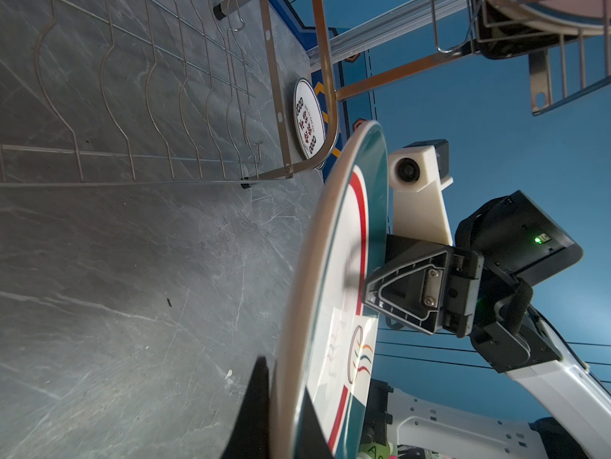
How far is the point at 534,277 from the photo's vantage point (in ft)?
0.860

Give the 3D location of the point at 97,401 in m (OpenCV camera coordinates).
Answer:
(-0.158, 0.122, 0.180)

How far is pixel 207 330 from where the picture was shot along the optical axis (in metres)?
0.288

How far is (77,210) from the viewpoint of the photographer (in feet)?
0.578

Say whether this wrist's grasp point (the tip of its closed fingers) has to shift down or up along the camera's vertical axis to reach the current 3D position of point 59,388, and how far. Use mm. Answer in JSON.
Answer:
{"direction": "down", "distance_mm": 53}

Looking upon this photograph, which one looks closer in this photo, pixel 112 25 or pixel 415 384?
pixel 112 25

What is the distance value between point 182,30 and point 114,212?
22.8cm

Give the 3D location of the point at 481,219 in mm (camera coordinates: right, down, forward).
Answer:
(171, -10, 274)

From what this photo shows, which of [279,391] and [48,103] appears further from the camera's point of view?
[48,103]

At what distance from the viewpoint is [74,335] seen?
169 mm

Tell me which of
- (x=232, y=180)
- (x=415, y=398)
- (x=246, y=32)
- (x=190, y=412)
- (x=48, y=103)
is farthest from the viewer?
(x=415, y=398)

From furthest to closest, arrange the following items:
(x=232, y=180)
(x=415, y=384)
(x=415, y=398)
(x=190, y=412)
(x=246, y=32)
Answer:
(x=415, y=384)
(x=415, y=398)
(x=246, y=32)
(x=232, y=180)
(x=190, y=412)

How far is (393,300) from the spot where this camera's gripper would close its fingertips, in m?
0.149

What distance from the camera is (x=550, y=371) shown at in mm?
285

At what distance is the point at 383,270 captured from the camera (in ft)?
0.615

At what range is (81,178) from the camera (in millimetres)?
180

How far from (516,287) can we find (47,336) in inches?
15.30

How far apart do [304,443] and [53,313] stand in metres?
0.199

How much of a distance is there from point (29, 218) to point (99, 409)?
0.141 meters

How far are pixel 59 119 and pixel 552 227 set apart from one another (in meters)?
0.396

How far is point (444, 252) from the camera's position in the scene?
209 mm

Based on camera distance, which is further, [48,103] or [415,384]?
[415,384]

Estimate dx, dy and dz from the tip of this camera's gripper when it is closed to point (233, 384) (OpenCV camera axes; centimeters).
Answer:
(-8.2, 13.6, 22.8)

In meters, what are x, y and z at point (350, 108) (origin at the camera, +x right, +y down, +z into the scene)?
(0.126, -0.328, 0.755)

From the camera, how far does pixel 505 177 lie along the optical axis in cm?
66.0

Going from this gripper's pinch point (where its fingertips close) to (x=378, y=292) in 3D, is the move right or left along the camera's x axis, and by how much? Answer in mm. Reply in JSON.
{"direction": "right", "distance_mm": 61}

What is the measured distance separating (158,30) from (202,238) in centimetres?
21.6
